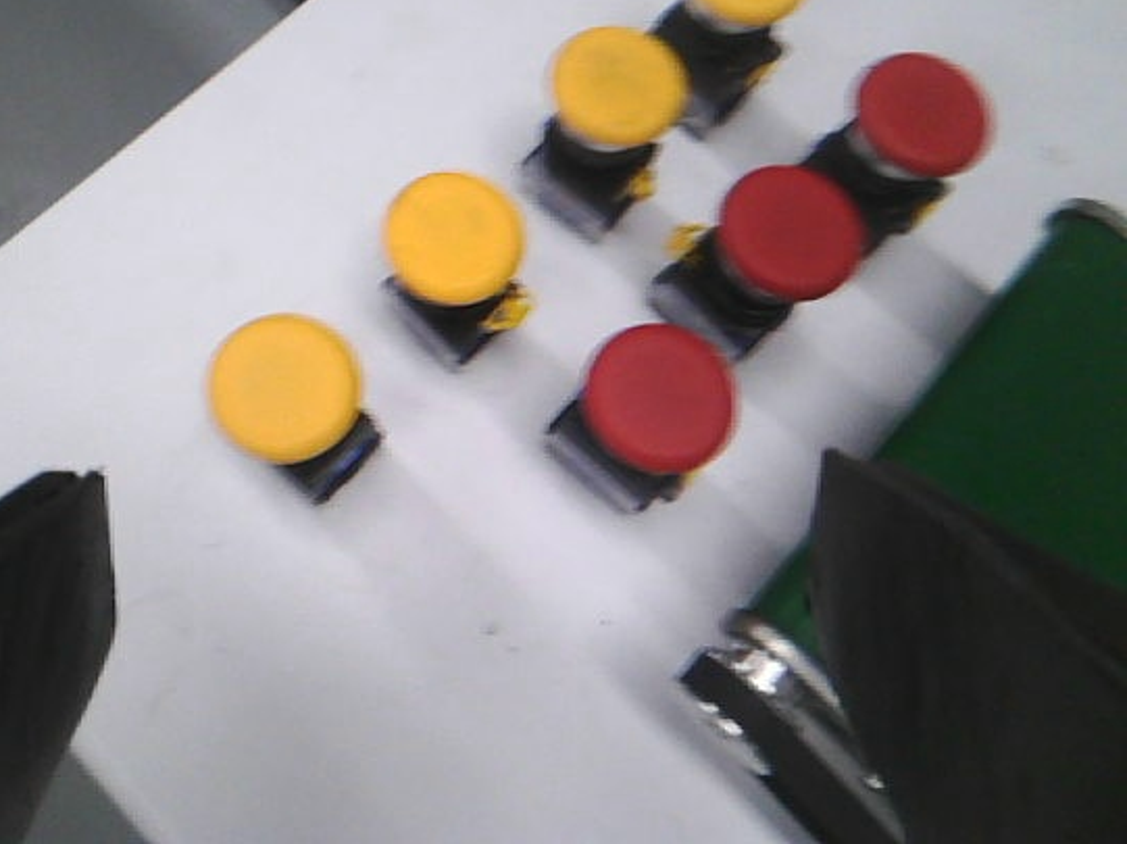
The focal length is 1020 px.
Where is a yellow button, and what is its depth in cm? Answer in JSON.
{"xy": [286, 384], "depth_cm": 25.1}
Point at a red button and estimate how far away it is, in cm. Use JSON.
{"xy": [657, 401], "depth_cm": 25.3}
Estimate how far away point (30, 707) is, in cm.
8.4
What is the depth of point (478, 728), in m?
0.295
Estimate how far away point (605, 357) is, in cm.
25.7
